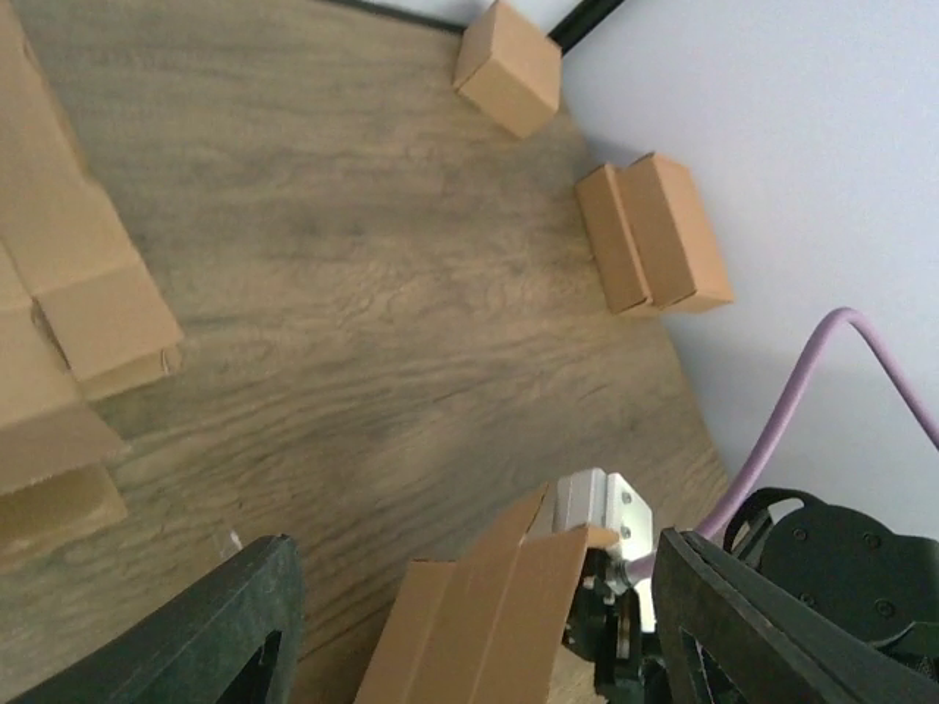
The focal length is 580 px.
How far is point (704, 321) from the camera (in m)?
0.79
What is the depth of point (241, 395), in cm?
38.1
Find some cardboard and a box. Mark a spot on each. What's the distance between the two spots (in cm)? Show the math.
Cardboard: at (624, 282), depth ≈ 69.0 cm
Box: at (506, 74), depth ≈ 62.1 cm
Gap in the image plane ≈ 26.1 cm
Depth gap = 69.0 - 62.1 = 6.9 cm
Distance = √(gap in the image plane² + depth gap²) = √(26.1² + 6.9²) = 27.0 cm
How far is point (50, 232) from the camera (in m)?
0.32
